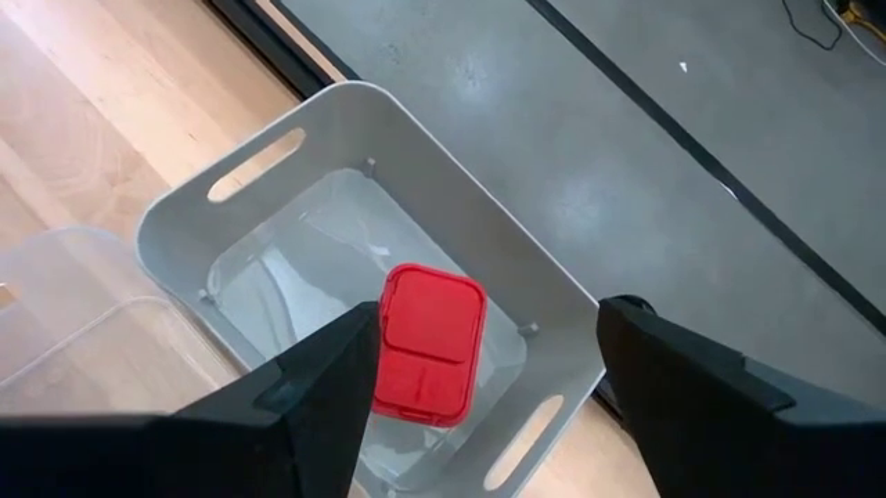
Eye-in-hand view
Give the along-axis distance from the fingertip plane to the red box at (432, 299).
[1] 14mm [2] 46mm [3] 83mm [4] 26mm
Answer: [3]
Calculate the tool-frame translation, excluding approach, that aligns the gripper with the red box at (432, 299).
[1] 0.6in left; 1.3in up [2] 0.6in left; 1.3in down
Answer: [2]
